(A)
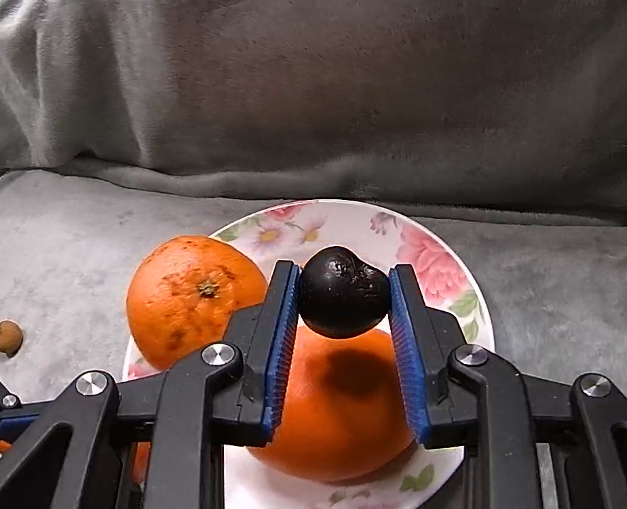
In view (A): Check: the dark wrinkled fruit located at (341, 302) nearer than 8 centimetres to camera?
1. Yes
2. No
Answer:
2
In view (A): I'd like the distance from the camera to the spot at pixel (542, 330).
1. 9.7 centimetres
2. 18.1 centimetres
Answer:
2
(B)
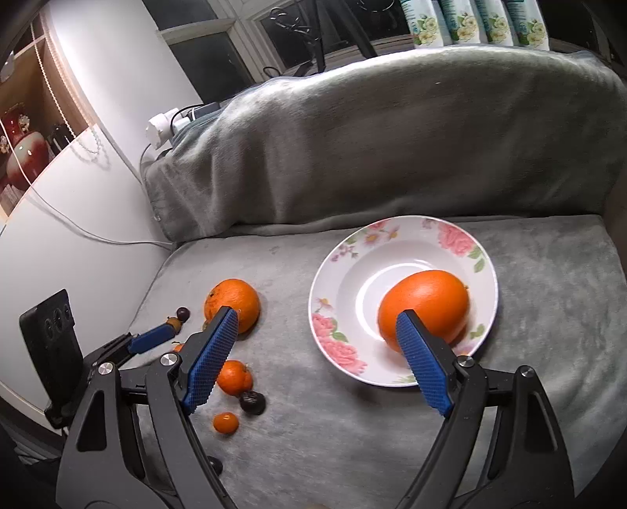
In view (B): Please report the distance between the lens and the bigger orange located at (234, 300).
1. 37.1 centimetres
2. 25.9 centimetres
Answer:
2
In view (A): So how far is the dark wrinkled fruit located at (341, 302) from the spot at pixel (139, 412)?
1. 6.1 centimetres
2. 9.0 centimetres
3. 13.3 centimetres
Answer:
1
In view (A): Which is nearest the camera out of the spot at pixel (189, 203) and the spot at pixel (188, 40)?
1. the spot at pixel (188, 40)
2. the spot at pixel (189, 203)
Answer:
1
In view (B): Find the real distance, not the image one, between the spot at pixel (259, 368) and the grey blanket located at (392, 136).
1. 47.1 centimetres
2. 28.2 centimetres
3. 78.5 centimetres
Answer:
2
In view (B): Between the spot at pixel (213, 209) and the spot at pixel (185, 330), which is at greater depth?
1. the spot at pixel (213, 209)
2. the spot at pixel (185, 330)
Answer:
1
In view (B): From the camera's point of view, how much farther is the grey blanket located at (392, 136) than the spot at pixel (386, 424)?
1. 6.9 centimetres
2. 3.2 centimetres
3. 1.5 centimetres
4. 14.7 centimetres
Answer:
1
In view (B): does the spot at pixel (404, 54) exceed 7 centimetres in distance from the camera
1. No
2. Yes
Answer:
2
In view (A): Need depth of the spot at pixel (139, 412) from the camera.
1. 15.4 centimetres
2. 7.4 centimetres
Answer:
2
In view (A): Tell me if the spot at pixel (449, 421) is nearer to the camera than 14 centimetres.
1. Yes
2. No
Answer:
1
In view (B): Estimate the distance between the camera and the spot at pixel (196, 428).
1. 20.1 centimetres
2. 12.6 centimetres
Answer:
1
